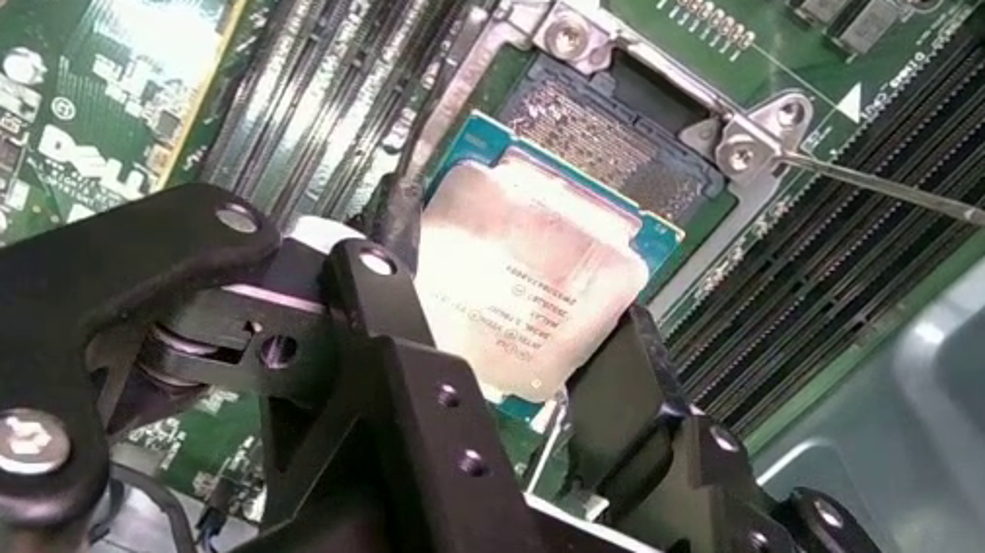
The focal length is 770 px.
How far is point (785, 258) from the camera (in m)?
0.185
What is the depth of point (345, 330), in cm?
10.3
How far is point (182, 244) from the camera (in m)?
0.097
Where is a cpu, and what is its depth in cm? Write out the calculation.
Pixel: (528, 285)
Opposite edges: (420, 217), (610, 328)
Size in the image = √((610 - 420)² + (328 - 217)²) = 220 px
Real size ≈ 4.4 cm
Depth = focal length · real size / size in the image = 770 · 4.4 / 220 = 15.4 cm
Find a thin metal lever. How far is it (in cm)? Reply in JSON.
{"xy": [941, 205], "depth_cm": 12.6}
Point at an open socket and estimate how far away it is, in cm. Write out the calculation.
Pixel: (606, 110)
Opposite edges: (529, 68), (724, 186)
Size in the image = √((724 - 529)² + (186 - 68)²) = 228 px
Real size ≈ 5.2 cm
Depth = focal length · real size / size in the image = 770 · 5.2 / 228 = 17.6 cm
